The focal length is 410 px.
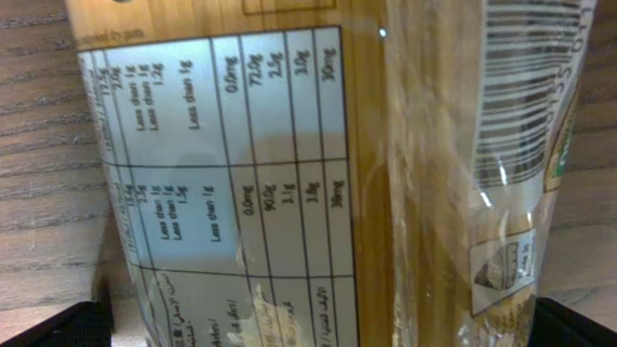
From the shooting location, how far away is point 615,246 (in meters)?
0.096

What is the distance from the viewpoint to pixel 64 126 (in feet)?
0.286

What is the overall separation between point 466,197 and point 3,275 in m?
0.106

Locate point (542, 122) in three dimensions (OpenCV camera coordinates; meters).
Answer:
(0.035, -0.008, 0.060)

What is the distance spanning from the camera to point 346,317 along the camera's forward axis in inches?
2.40

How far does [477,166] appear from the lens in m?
0.059

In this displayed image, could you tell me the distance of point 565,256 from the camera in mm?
96

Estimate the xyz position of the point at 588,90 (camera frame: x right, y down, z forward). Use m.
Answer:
(0.060, -0.018, 0.086)

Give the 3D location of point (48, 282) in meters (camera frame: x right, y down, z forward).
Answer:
(-0.063, 0.027, 0.097)

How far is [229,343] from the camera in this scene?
0.207 feet

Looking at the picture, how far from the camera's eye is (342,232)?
2.26 inches

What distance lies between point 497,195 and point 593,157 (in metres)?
0.047

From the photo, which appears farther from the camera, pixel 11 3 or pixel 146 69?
pixel 11 3

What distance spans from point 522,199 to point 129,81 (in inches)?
2.34

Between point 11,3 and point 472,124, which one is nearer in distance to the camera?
point 472,124

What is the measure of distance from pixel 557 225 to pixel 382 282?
0.059 metres

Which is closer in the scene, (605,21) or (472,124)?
(472,124)

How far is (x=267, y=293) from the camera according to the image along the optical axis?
0.197ft

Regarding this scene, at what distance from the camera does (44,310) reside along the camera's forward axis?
0.327 feet

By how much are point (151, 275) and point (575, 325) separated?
0.077 meters

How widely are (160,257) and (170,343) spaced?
0.052 ft
